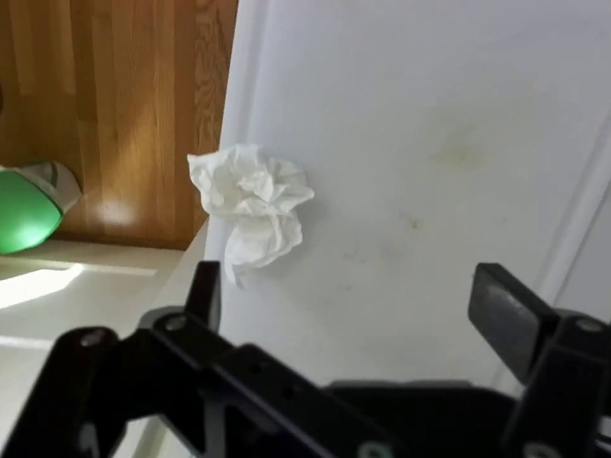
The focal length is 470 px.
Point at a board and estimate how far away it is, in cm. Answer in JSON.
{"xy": [386, 191], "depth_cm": 35.7}
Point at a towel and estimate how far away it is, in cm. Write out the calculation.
Location: (256, 197)
Opposite edges: (236, 144), (279, 257)
Size in the image = √((279 - 236)² + (257 - 144)²) = 121 px
Physical size ≈ 9.7 cm
Distance from the camera = focal length × physical size / size in the image = 470 × 9.7 / 121 = 37.7 cm
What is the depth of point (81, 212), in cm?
151.1
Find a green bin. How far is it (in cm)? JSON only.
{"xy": [8, 214], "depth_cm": 125.0}
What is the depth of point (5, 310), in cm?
110.9
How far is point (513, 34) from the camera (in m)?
0.311
